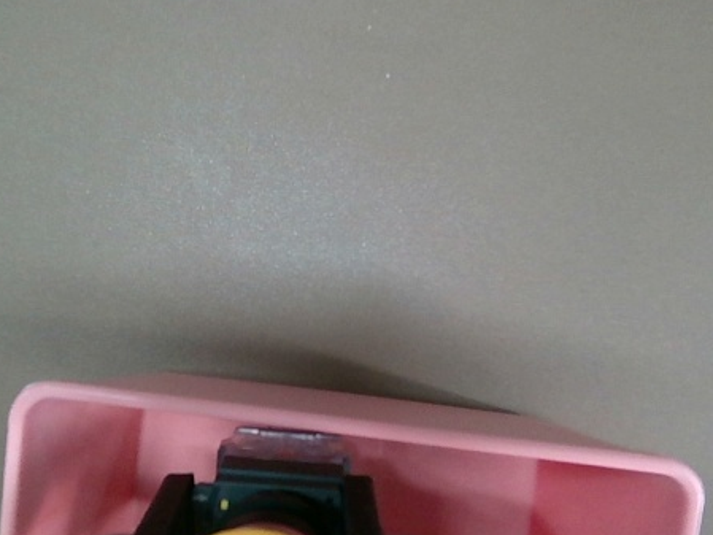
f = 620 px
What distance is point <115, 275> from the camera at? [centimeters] ~19.3 centimeters.
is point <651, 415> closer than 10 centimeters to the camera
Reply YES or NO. NO.
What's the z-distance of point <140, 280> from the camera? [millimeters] ~193 millimeters.
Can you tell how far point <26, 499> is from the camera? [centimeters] ~12.4 centimeters.
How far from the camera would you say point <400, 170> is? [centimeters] ~19.9 centimeters.
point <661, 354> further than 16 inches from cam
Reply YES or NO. NO.
